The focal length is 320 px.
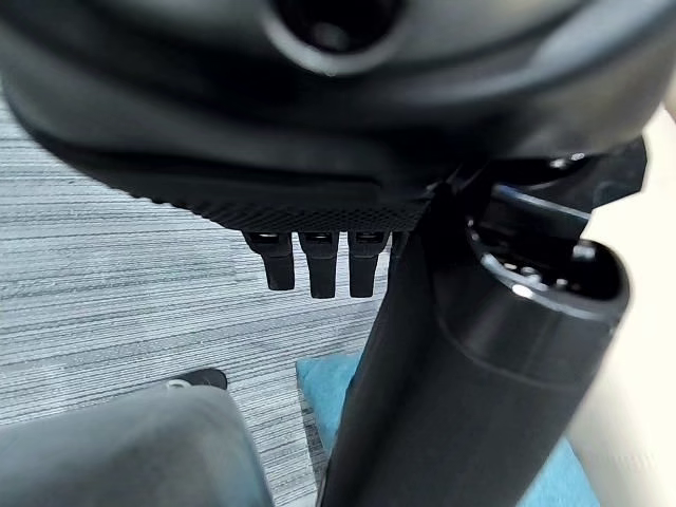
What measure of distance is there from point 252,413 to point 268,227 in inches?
22.49

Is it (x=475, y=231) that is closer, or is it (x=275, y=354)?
(x=475, y=231)

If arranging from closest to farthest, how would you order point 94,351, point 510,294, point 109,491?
point 510,294
point 109,491
point 94,351

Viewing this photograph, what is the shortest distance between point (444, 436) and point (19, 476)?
140 millimetres

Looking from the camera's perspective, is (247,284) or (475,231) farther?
(247,284)

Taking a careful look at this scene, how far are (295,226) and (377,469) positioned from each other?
63 millimetres

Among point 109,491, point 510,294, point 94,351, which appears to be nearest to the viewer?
point 510,294

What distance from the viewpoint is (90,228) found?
1.780ft

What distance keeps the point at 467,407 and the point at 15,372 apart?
69.1cm

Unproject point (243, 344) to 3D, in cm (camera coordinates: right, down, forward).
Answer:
(-20.0, 14.4, 58.2)

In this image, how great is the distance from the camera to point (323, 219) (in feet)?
0.27

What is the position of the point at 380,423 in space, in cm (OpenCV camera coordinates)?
(0.6, 3.5, 7.0)

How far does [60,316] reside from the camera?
510 mm

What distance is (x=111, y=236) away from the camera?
0.55 metres

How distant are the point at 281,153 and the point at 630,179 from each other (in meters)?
0.07

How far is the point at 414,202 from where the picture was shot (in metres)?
0.07

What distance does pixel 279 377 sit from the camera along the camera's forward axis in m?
0.59

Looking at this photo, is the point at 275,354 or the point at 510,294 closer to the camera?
the point at 510,294

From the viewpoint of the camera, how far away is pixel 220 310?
0.58 metres

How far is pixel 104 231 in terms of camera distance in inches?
21.57

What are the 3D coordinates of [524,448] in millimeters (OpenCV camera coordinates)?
(32, 34, 60)

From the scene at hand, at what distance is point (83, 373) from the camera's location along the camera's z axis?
0.51 metres

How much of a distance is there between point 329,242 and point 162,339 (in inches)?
21.25
